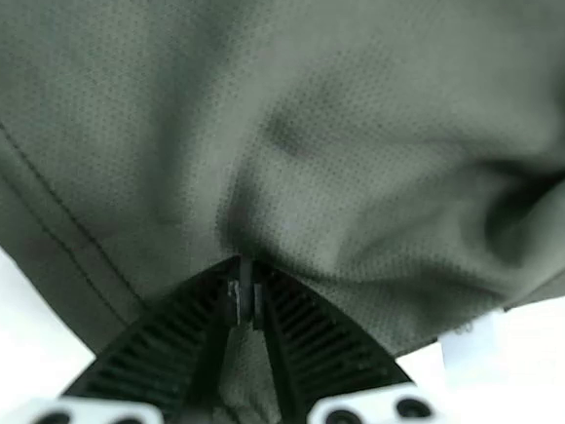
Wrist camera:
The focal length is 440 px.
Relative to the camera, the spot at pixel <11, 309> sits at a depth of 0.13 m.
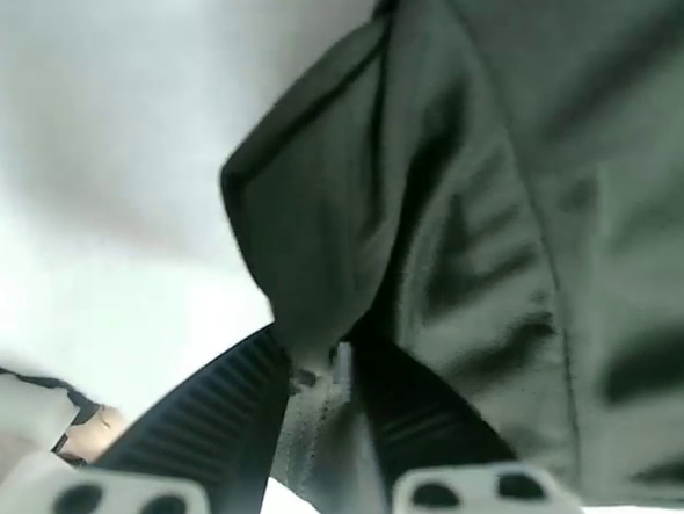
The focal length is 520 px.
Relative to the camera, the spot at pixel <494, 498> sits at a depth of 0.07 m.
